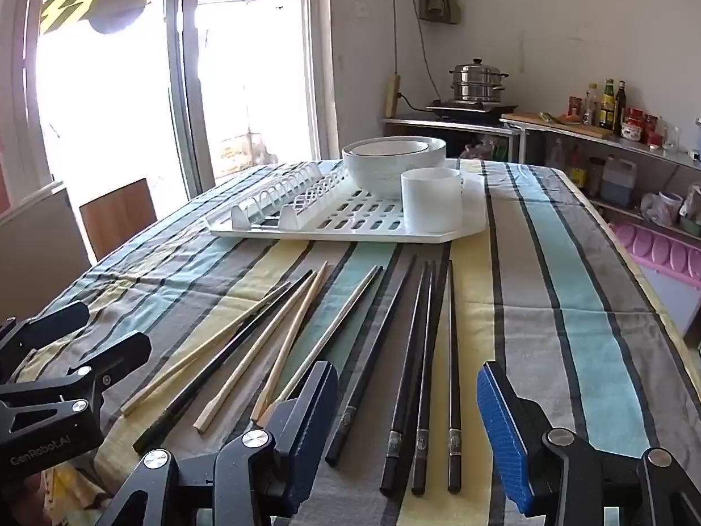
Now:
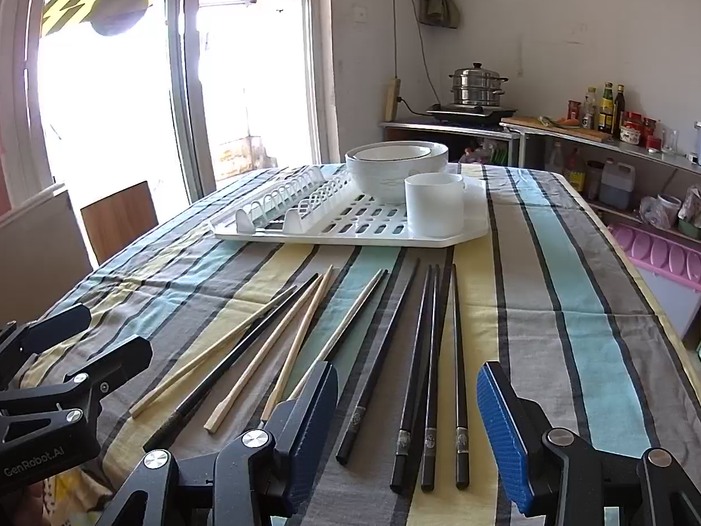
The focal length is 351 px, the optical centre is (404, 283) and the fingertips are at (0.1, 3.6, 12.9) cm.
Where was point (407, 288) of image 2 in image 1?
[402, 284]
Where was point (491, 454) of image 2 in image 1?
[490, 454]
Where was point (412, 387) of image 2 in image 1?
[404, 387]
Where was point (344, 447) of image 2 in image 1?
[333, 449]
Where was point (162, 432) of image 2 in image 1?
[152, 431]
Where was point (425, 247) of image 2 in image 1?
[421, 243]
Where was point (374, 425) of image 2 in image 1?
[365, 426]
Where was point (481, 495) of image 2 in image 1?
[473, 500]
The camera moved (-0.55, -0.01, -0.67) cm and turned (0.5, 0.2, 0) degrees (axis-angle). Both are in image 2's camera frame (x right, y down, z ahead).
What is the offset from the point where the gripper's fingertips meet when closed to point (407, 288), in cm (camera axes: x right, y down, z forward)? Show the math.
Same point in image 1: (402, 284)
Lens distortion: small
Without the rotation = (402, 284) rotated by (-0.5, -0.2, 0) degrees = (401, 287)
Shift in x = 401 - 407 = -6 px, too small to triangulate
Estimated depth: about 32.6 cm
Right of the camera = (x - centre x) * depth / focal length = (407 - 404) * 32.6 / 351 = 0.3 cm
Down from the camera = (y - centre y) * depth / focal length = (288 - 283) * 32.6 / 351 = 0.5 cm
Offset = (right, down, depth) - fingertips = (0.3, 0.5, 32.6) - (0.1, 3.6, 12.9) = (0.2, -3.1, 19.7) cm
Between the fingers? no
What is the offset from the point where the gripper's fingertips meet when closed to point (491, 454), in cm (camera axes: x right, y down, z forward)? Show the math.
Same point in image 1: (490, 454)
Lens distortion: too large to triangulate
Estimated depth: about 17.9 cm
Right of the camera: about 5.0 cm
Down from the camera: about 9.8 cm
Offset = (right, down, depth) - fingertips = (5.0, 9.8, 17.9) - (0.1, 3.6, 12.9) = (4.9, 6.2, 5.0) cm
Between the fingers? no
